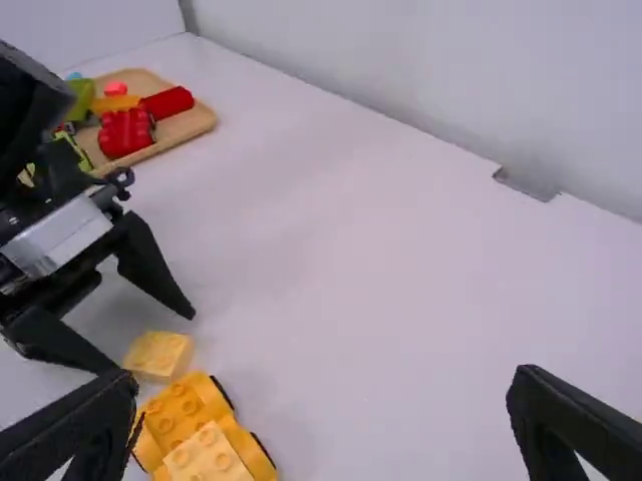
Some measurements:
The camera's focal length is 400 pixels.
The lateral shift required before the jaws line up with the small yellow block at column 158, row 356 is 0.114 m left.
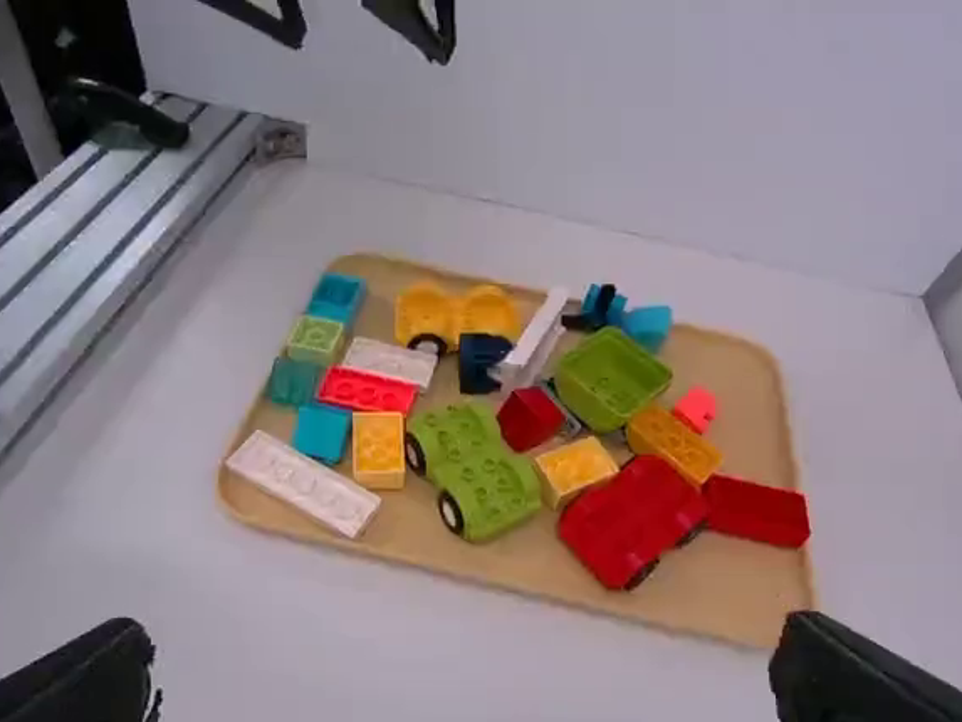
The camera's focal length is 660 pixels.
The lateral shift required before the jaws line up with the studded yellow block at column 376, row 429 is 0.058 m left.
